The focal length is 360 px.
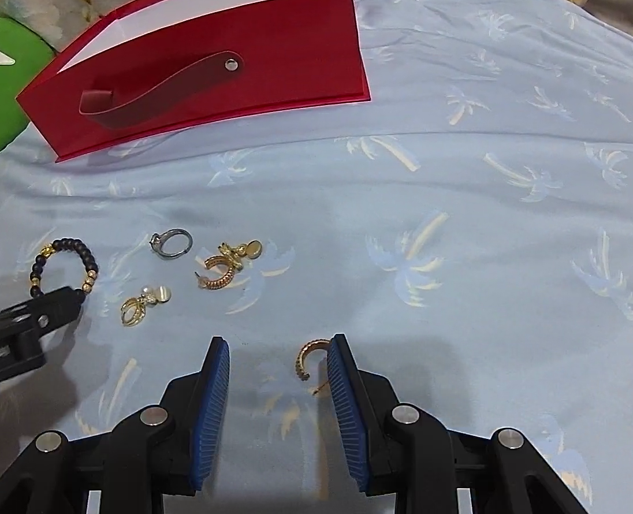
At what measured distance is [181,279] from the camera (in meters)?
0.171

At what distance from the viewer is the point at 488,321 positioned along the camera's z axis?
135mm

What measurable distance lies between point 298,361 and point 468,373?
0.219 ft

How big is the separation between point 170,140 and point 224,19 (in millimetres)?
111

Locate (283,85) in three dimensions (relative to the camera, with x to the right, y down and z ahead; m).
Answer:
(-0.022, -0.131, 0.252)

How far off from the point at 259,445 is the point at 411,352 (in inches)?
2.66

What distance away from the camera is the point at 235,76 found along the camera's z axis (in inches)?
9.51

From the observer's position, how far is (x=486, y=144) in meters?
0.207

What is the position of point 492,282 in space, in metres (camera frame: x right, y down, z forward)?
(0.079, 0.011, 0.146)

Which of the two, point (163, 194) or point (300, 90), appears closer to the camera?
point (163, 194)

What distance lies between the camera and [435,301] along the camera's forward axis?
5.71 inches

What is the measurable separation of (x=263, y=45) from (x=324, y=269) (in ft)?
0.561

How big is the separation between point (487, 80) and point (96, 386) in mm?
359

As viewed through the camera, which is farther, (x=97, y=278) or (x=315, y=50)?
(x=315, y=50)

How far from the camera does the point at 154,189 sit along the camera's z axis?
0.728ft

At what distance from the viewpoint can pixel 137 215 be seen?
0.209 meters

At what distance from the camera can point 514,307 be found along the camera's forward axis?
0.137 metres

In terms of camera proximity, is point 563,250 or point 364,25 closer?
point 563,250

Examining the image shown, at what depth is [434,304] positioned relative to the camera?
14.4cm

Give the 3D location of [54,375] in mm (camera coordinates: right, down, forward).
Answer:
(-135, 63, 142)

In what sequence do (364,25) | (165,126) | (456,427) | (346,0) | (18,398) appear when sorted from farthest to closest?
1. (364,25)
2. (165,126)
3. (346,0)
4. (18,398)
5. (456,427)

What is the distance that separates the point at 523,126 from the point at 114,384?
29.9cm

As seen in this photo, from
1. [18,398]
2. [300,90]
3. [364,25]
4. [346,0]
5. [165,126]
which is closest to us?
[18,398]
